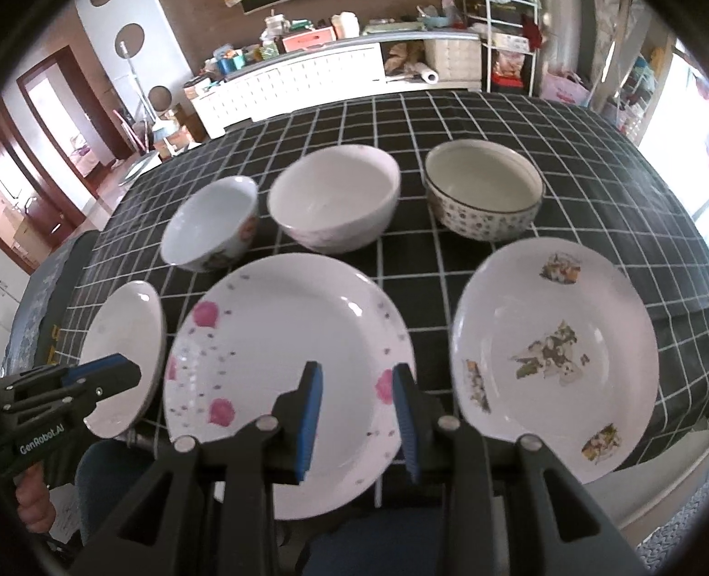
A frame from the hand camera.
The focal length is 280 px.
Is the spot at pixel (557, 185) more than 180 mm from where the picture was taken? (Y/N)
Y
Give me the depth of the spot at pixel (363, 236). Measure in mm.
207 mm, roughly.
Quick one: depth of the spot at pixel (299, 74) in mm?
Approximately 1203 mm.
